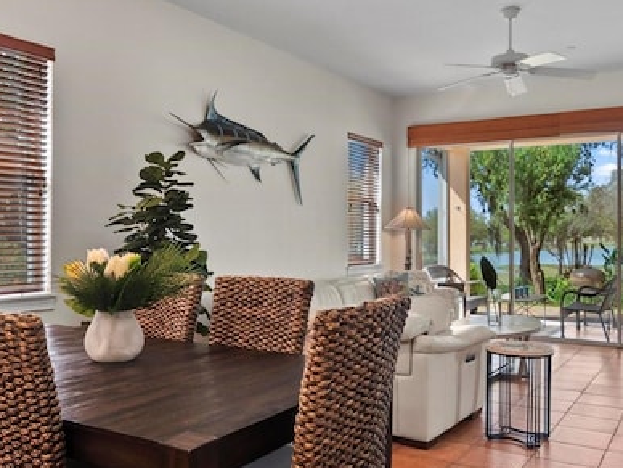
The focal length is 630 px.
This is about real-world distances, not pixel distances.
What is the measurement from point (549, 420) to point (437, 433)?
33.9 inches

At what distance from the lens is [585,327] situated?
706 centimetres

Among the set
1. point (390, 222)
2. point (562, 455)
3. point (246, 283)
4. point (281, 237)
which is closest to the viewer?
point (246, 283)

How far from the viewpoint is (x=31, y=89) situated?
148 inches

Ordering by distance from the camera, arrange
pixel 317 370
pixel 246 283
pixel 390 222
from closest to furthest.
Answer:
pixel 317 370 → pixel 246 283 → pixel 390 222

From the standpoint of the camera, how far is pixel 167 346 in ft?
8.57

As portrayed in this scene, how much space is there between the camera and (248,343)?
8.63ft

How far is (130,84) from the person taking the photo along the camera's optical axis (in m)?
4.41

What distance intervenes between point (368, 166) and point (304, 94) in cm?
153

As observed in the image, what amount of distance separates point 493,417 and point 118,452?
329cm

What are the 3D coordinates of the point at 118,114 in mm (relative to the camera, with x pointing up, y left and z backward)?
(809, 1319, -4315)

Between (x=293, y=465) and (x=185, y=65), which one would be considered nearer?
(x=293, y=465)

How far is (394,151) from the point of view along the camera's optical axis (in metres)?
7.89

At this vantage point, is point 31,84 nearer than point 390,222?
Yes

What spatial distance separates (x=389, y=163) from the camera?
25.7 ft

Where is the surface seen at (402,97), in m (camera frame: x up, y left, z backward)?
(1.69, -1.13, -7.83)

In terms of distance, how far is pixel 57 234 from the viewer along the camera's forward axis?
12.8 ft

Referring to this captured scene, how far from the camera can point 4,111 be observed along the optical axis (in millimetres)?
3634

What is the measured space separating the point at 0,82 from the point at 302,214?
10.4 feet

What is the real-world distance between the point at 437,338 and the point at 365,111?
4183 millimetres

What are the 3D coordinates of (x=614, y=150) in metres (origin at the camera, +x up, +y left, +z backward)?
(0.91, -3.30, -6.85)

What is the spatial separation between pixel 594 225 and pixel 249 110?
409 centimetres

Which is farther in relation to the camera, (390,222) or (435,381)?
(390,222)
